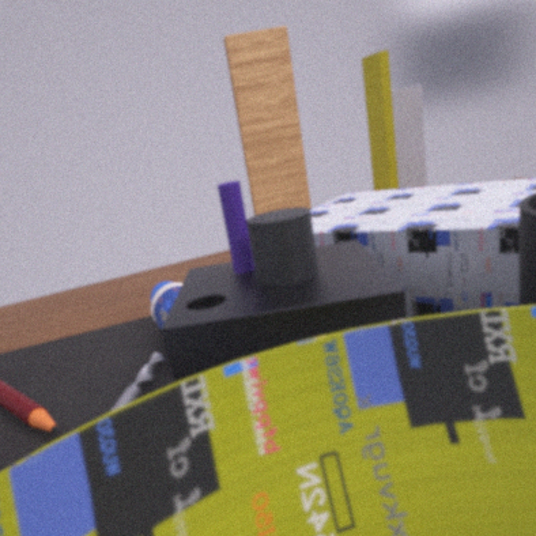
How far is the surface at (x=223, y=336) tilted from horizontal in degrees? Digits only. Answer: 90
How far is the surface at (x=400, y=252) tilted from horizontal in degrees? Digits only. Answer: 90
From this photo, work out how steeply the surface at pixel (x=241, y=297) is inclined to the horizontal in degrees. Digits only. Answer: 0
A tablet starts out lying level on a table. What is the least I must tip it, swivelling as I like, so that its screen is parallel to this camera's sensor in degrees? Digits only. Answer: 74
